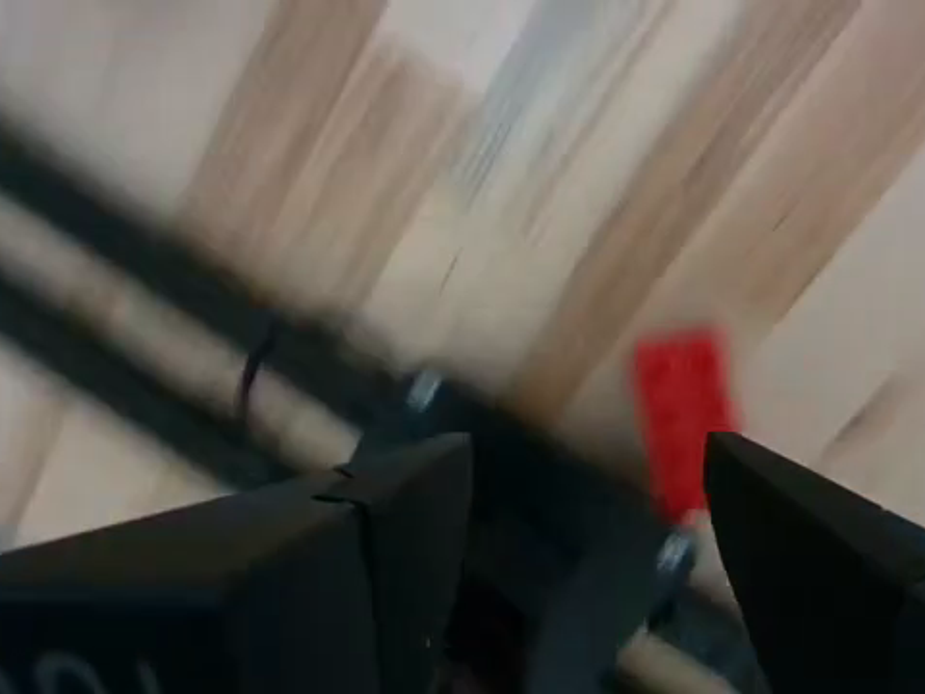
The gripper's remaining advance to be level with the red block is 104 mm.
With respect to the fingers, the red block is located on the right.
